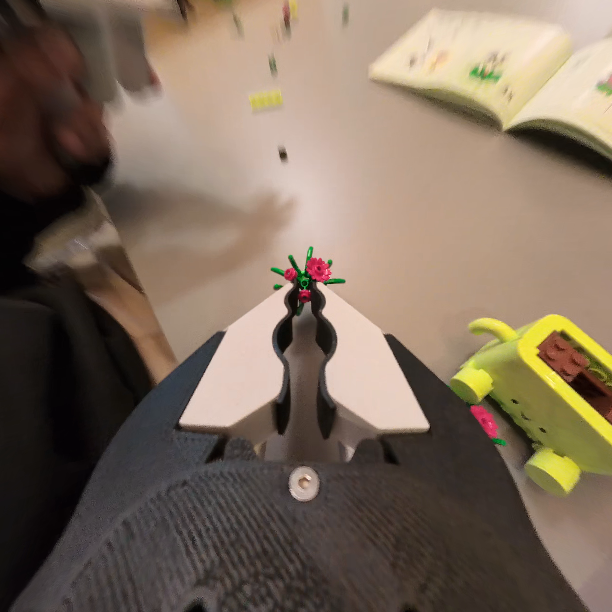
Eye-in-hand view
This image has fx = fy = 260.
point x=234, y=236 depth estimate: 208 mm.
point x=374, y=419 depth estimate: 66 mm.
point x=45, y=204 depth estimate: 207 mm.
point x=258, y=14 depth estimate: 304 mm.
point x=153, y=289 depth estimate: 201 mm.
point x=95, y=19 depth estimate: 132 mm.
